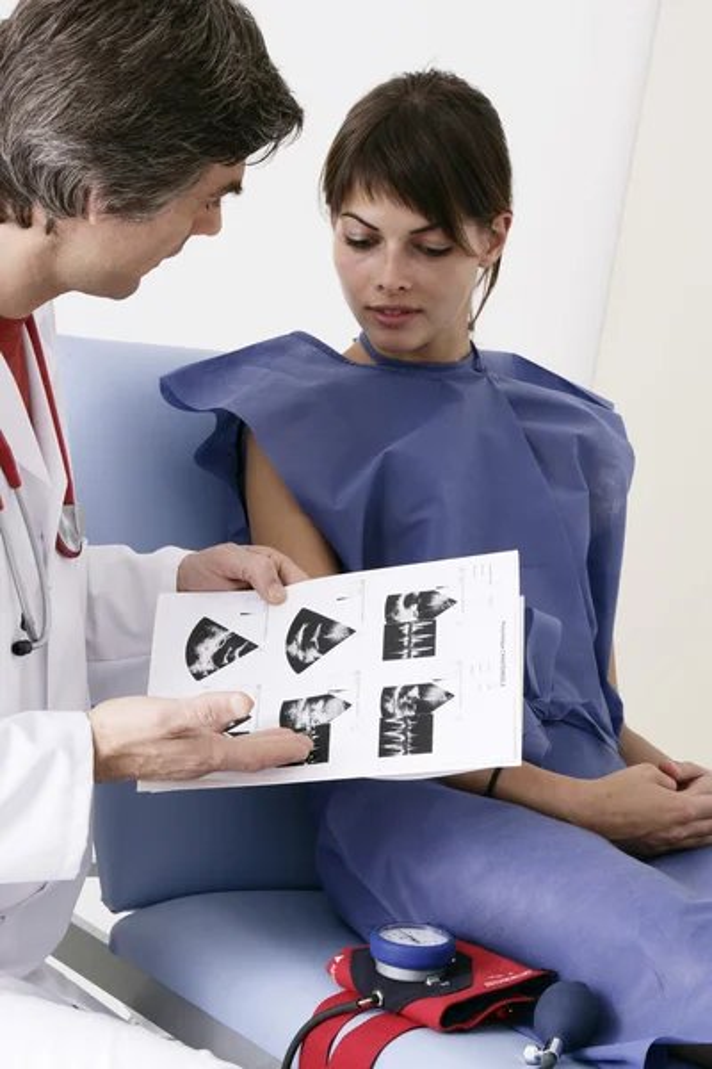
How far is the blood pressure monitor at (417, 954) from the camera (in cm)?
129.7
